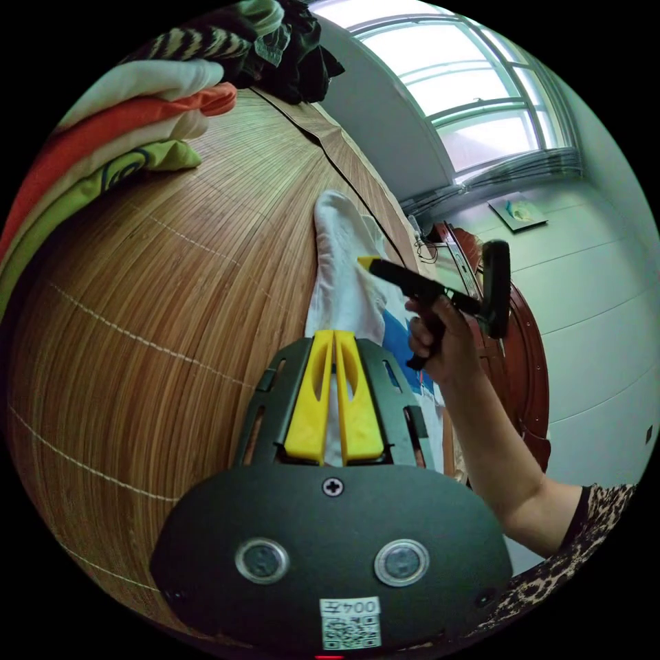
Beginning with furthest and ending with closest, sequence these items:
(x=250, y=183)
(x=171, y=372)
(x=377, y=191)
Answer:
1. (x=377, y=191)
2. (x=250, y=183)
3. (x=171, y=372)

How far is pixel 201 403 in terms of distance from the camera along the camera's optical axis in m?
0.10

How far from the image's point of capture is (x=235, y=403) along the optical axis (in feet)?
0.40

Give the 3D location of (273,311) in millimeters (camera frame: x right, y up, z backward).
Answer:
(-56, 22, -173)

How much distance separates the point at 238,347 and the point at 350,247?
9.46 inches

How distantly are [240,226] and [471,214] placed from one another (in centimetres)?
296.4

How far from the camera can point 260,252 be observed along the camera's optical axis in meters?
0.18

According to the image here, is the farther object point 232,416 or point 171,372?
point 232,416

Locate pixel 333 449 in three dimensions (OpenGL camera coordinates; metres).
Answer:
(0.000, -0.114, -0.174)

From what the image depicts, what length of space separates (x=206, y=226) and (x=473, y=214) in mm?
2997

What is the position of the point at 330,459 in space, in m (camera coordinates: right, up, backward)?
(-0.003, -0.123, -0.169)

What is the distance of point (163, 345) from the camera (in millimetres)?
93

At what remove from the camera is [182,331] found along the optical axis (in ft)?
0.34

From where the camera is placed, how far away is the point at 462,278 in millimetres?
1441

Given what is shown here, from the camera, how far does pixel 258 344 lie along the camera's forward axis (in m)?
0.15

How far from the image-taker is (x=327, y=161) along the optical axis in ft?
1.36

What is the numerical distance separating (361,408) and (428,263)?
166.4cm

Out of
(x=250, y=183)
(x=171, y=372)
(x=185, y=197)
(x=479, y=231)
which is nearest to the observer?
(x=171, y=372)

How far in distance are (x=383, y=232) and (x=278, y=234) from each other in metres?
0.54

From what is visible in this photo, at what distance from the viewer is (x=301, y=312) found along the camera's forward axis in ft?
0.67

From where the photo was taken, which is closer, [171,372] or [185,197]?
[171,372]

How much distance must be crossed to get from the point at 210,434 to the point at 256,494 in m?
0.09

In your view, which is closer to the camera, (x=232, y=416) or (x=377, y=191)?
(x=232, y=416)
